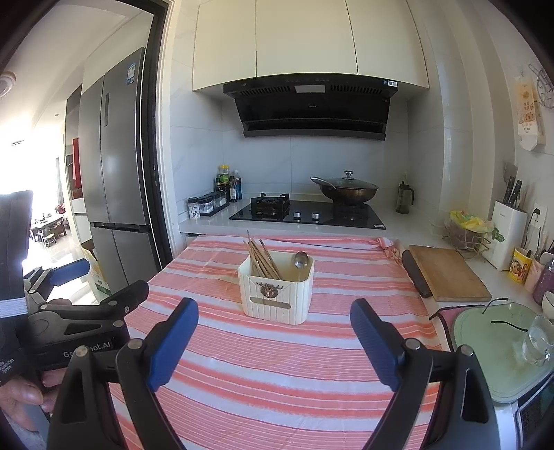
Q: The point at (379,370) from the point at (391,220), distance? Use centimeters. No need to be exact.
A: 109 cm
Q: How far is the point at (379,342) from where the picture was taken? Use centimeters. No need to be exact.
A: 8 cm
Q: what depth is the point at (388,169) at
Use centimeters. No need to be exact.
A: 118 cm
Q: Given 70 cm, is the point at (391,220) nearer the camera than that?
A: No
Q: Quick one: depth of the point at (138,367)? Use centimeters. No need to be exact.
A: 6 cm
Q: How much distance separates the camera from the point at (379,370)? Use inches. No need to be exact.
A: 3 in
